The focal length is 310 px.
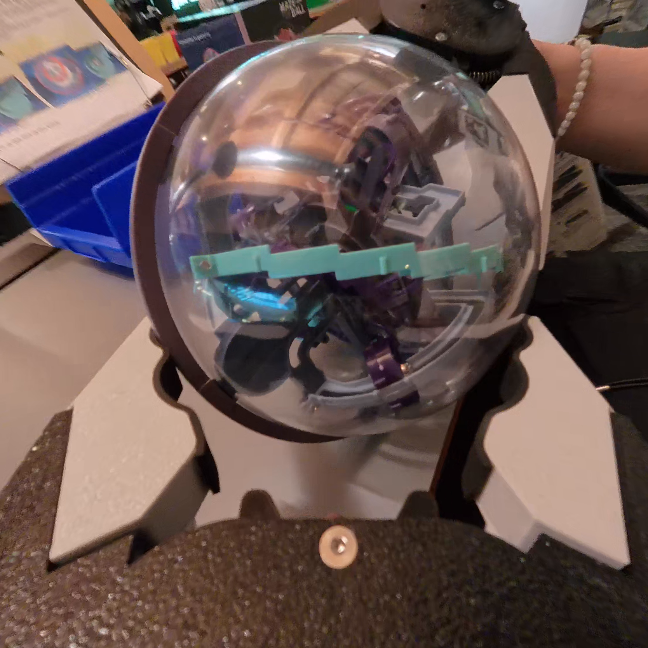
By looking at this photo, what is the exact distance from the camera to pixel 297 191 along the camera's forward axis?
9.0 centimetres

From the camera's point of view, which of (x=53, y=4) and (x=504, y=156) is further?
(x=53, y=4)

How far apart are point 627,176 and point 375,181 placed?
1.622 m

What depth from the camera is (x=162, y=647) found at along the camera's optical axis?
4.0 cm

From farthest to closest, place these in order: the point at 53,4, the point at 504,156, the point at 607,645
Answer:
the point at 53,4 → the point at 504,156 → the point at 607,645

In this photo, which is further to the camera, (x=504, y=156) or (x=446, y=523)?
(x=504, y=156)

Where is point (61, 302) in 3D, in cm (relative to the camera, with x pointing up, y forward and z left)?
(2.4, 38.0, 30.0)

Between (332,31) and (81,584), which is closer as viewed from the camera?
(81,584)

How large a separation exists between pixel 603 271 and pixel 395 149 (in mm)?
311

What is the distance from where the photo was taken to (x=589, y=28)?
1873 millimetres

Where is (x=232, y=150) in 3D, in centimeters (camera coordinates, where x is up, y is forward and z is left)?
(4.9, 9.2, 2.5)

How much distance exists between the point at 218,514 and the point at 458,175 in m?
0.192

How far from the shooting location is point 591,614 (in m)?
0.042

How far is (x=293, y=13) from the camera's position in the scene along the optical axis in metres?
0.554

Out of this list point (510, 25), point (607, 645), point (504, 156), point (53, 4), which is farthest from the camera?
point (53, 4)

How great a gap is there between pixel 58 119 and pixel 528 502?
607mm

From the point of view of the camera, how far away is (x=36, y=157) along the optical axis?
40.5cm

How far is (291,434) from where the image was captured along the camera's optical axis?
11.8 cm

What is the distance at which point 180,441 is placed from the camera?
7.2 cm

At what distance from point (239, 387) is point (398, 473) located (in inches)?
4.04

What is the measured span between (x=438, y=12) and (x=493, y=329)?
6.96 inches

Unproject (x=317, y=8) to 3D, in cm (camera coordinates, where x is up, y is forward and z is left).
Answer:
(273.7, 281.1, 3.8)

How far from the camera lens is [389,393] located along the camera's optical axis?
0.099 m
